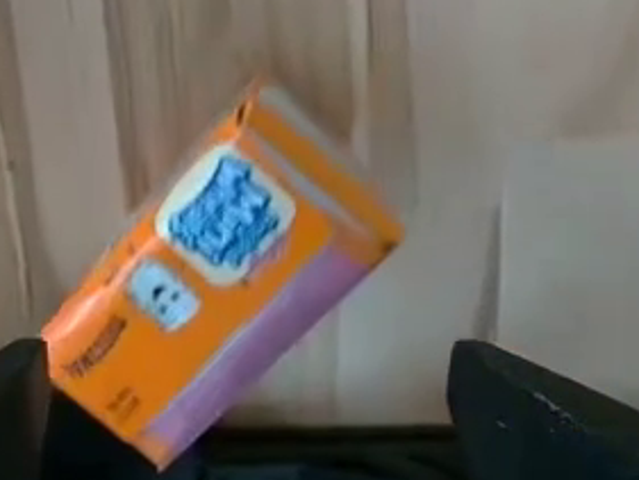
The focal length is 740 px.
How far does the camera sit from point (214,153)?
13.7 cm
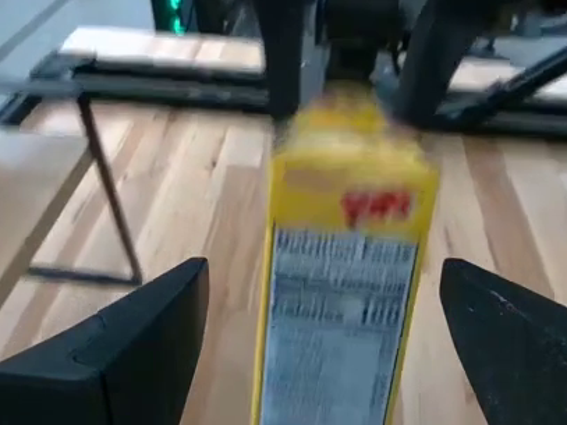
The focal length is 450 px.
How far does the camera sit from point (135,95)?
53.6 cm
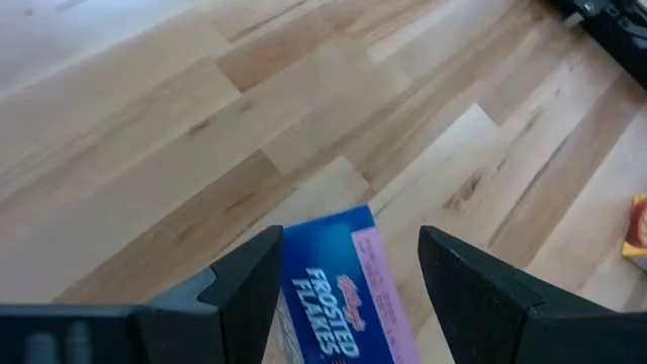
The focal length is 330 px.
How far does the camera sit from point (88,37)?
24.9 cm
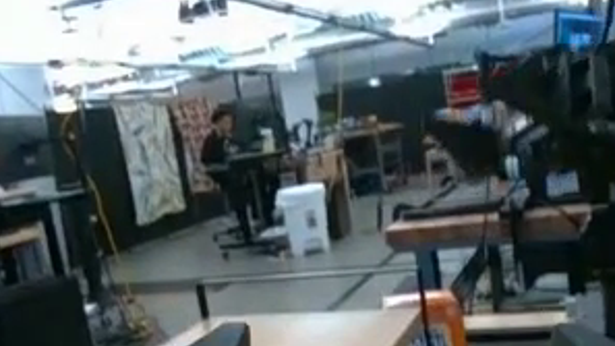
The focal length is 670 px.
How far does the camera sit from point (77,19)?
576.2 cm
